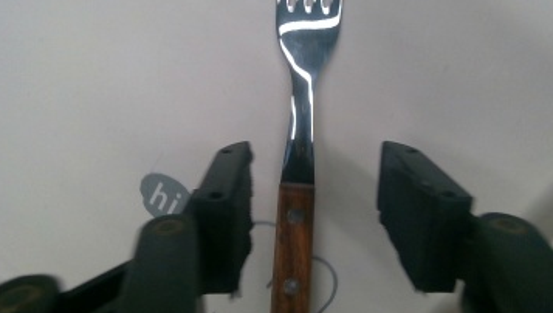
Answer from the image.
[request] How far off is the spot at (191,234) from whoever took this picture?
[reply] 67mm.
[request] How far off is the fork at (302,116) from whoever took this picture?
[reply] 129mm.
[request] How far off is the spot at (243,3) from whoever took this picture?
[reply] 128mm.
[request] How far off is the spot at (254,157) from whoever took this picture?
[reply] 134mm.
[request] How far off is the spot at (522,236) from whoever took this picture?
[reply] 63mm.
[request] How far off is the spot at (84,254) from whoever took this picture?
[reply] 147mm.
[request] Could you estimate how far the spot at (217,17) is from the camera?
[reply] 130mm.
